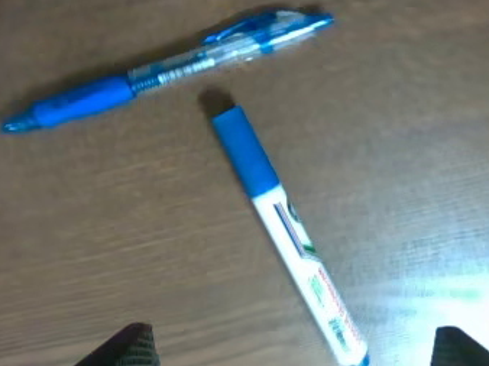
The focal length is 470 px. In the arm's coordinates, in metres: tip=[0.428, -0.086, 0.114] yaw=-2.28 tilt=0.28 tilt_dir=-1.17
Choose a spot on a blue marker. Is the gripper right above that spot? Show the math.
Blue marker: pixel (252, 167)
Spot straight below the gripper: (263, 210)
Gap right in the picture ≈ -0.005 m
Gap up in the picture ≈ 0.018 m
Picture right, in the arm's axes = (cos(yaw), sin(yaw)) = (cos(-2.28), sin(-2.28)) = (-0.651, -0.759)
Picture up, in the arm's axes = (-sin(yaw), cos(yaw)) = (0.759, -0.651)
Move = gap right × picture right + gap up × picture up = -0.005 × (-0.651, -0.759) + 0.018 × (0.759, -0.651) = (0.017, -0.008) m
Goal = tip + move = (0.428, -0.086) + (0.017, -0.008) = (0.445, -0.094) m
Length of the move = √(0.017² + (-0.008)²) = 0.019 m
Lined up (within 0.02 m)? 0.019 < 0.02, so yes
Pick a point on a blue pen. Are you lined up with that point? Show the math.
Blue pen: pixel (275, 29)
Spot straight below the gripper: (263, 210)
Gap right in the picture ≈ 0.006 m
Gap up in the picture ≈ 0.075 m
Picture right, in the arm's axes = (cos(yaw), sin(yaw)) = (cos(-2.28), sin(-2.28)) = (-0.651, -0.759)
Picture up, in the arm's axes = (-sin(yaw), cos(yaw)) = (0.759, -0.651)
Move = gap right × picture right + gap up × picture up = 0.006 × (-0.651, -0.759) + 0.075 × (0.759, -0.651) = (0.053, -0.053) m
Goal = tip + move = (0.428, -0.086) + (0.053, -0.053) = (0.481, -0.139) m
Length of the move = √(0.053² + (-0.053)²) = 0.075 m
Lined up (within 0.02 m)? 0.075 ≥ 0.02, so no
